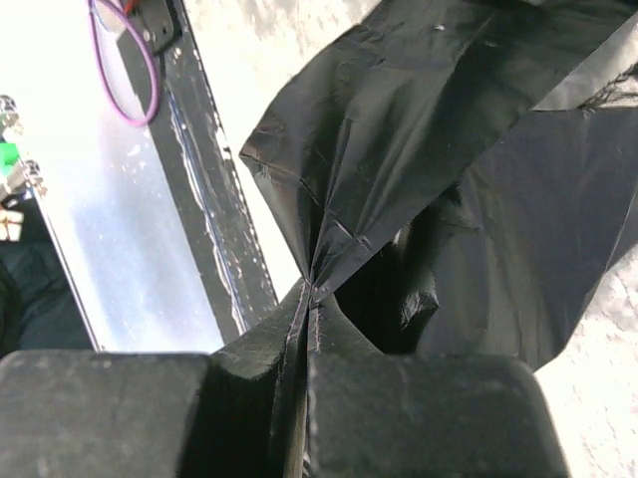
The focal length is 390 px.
[request] In this picture, how far from the camera is the spot at (x=172, y=190)? (in centimeters)
[reply] 47.5
[request] In this picture, how far from the camera is the spot at (x=85, y=264)? (in centimeters)
[reply] 69.9
[request] In this picture, how far from the camera is the spot at (x=490, y=81)? (in centimeters)
[reply] 16.5
[request] In this picture, how far from the camera is the spot at (x=598, y=185)? (in centimeters)
[reply] 19.9
